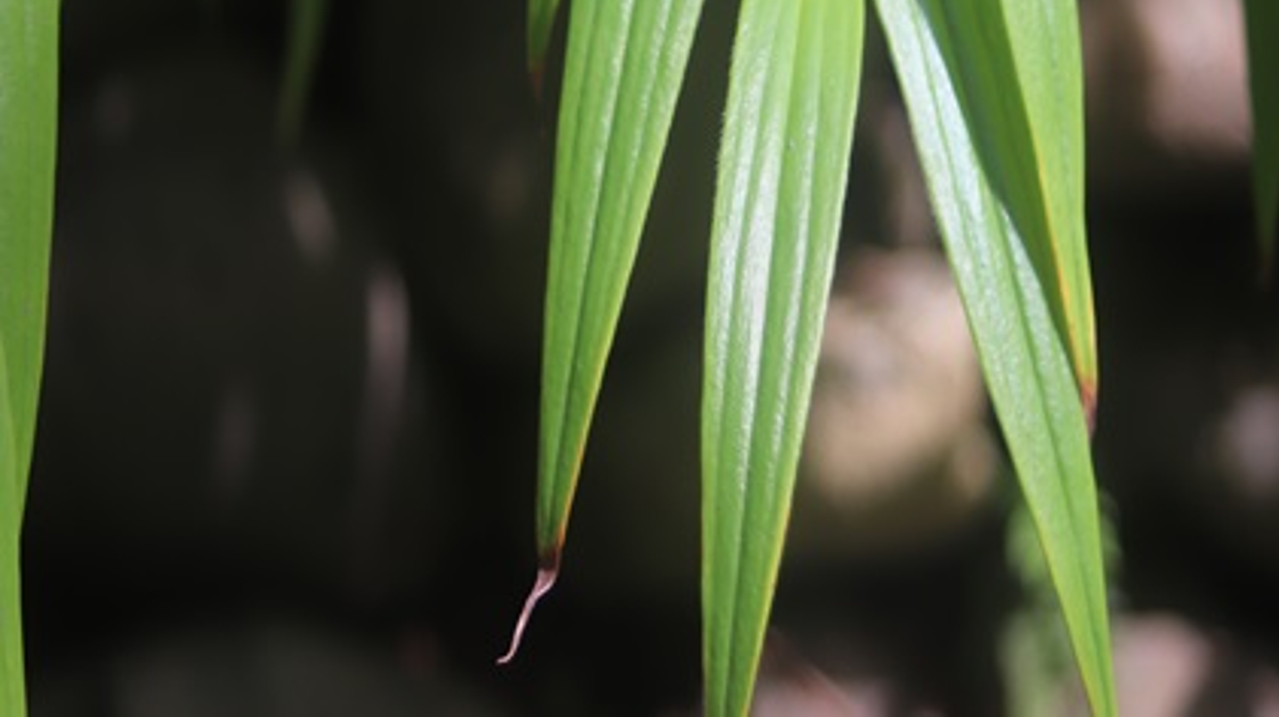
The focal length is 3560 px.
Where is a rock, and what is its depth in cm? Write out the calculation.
Position in the image: (229, 356)
Edge pixels: (144, 65), (290, 587)
Apparent size = sqrt((290 - 144)^2 + (587 - 65)^2) = 542 px
Physical size ≈ 11.6 cm
Depth = focal length * physical size / apparent size = 3560 * 11.6 / 542 = 76.2 cm
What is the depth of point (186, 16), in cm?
79.8
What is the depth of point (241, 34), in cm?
80.1
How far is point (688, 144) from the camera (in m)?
0.737
